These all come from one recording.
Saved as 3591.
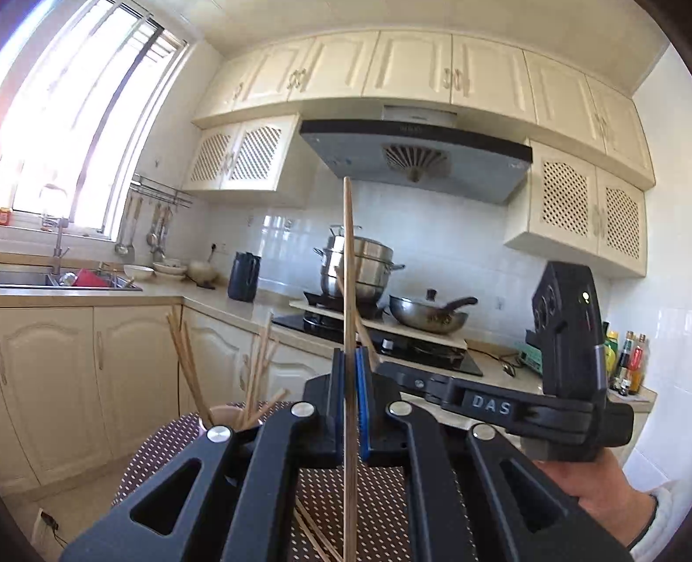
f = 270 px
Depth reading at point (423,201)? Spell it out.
One hundred twenty-seven centimetres.
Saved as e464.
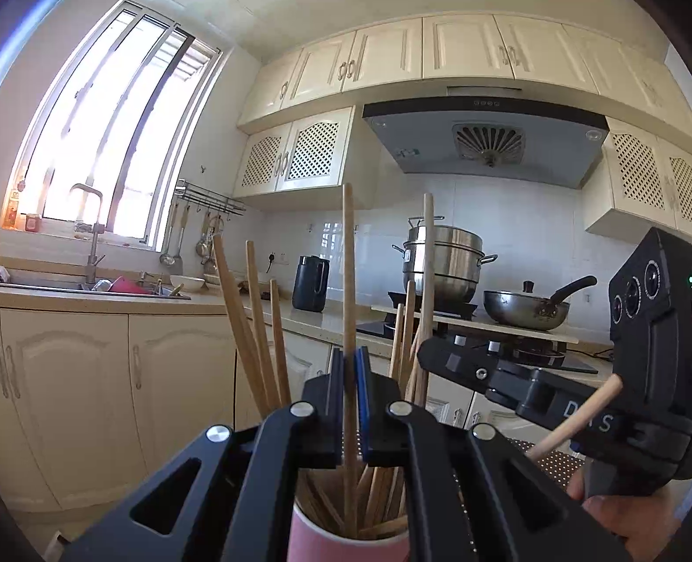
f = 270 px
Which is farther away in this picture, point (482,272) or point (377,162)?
Point (377,162).
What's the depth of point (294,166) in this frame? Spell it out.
One hundred twenty-one centimetres.
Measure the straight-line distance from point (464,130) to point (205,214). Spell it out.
One hundred twenty-nine centimetres.
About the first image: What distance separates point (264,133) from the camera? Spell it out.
One hundred twenty centimetres.
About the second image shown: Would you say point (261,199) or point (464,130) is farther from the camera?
Point (261,199).
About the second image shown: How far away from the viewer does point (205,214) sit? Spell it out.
One hundred twenty-eight centimetres.
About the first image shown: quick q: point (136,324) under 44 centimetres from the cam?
No.
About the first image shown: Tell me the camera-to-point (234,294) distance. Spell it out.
One hundred eighteen centimetres.
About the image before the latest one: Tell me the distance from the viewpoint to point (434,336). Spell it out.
Eighty-four centimetres.
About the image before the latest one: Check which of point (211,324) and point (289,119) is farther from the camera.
Point (289,119).
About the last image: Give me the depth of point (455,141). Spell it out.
Eighty-eight centimetres.
